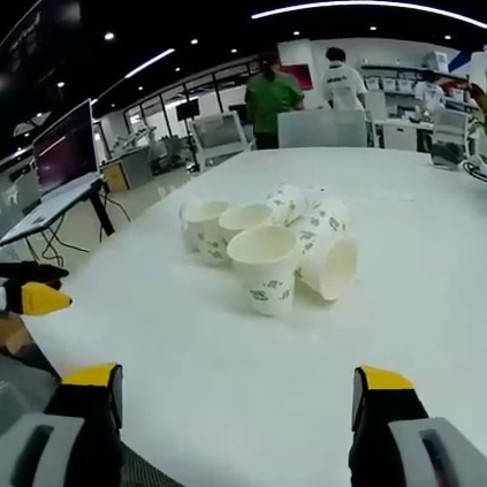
the white paper cup at pixel x=264, y=252 longest dimension - 99 millimeters
estimated width of the white paper cup at pixel x=264, y=252 - 61 millimeters
distance camera to the white paper cup at pixel x=264, y=252 - 275 millimeters
